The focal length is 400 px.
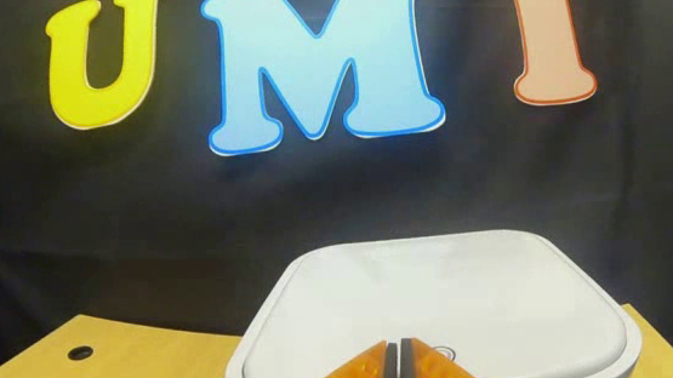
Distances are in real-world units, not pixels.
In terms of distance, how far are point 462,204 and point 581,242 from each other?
23.5 centimetres

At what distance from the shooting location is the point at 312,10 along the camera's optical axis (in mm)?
545

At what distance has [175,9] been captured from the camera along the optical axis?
1.855ft

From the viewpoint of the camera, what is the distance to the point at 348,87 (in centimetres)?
55.1

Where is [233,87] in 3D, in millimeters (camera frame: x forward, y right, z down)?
(569, -164, -174)

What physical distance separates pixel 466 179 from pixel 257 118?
1.093 feet

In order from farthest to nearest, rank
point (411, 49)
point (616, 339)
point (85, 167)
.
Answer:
point (85, 167) > point (411, 49) > point (616, 339)

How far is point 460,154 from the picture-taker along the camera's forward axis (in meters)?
0.56

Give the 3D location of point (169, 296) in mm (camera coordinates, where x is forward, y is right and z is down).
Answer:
(650, -317, 222)

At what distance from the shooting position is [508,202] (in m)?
0.56

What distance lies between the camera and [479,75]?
53.4cm

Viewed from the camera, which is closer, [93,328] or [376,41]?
[376,41]

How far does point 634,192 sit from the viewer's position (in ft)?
1.73

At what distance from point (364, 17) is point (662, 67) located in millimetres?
534

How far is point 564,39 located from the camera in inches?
19.94

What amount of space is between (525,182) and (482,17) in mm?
306

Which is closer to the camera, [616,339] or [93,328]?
[616,339]

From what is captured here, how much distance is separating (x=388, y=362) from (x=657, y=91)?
689 mm

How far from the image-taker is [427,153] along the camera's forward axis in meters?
0.56

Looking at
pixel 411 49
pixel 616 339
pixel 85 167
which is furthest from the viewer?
pixel 85 167

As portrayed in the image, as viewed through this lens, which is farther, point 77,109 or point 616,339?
point 77,109

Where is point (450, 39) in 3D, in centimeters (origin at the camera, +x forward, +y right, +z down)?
(52.9, 16.6, -25.8)

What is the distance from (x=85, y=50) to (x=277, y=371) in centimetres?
73.0
